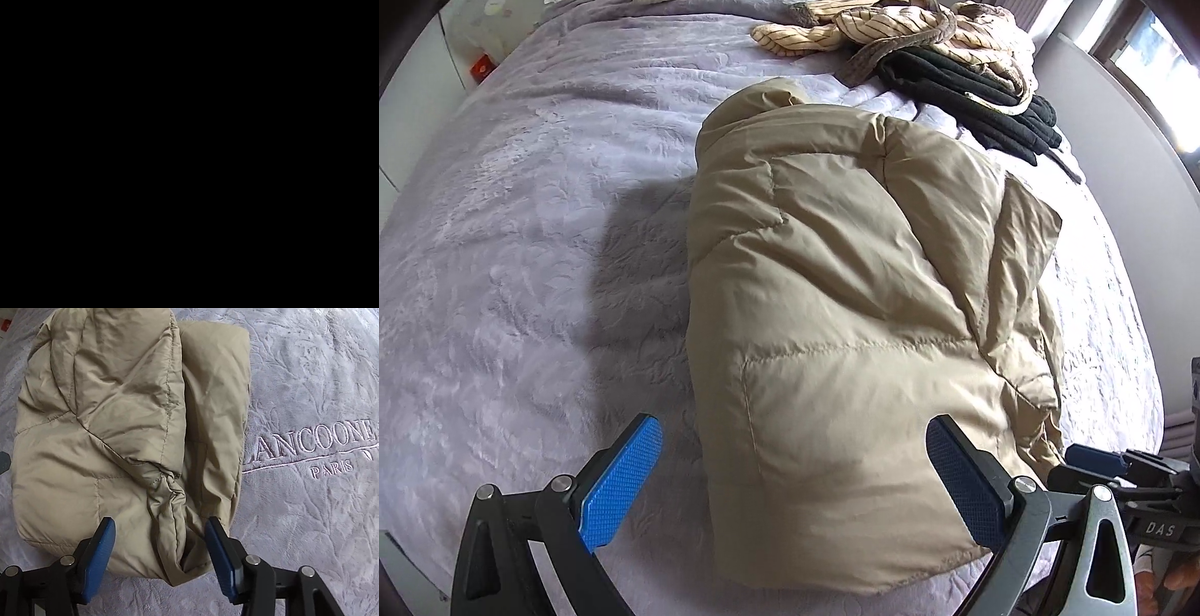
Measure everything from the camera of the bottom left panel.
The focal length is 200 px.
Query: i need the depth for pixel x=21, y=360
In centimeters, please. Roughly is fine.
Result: 44
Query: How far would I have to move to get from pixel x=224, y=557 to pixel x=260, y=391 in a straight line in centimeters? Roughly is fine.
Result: 19
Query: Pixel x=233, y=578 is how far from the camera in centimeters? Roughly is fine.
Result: 7
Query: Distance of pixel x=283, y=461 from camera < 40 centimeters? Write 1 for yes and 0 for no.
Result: 1
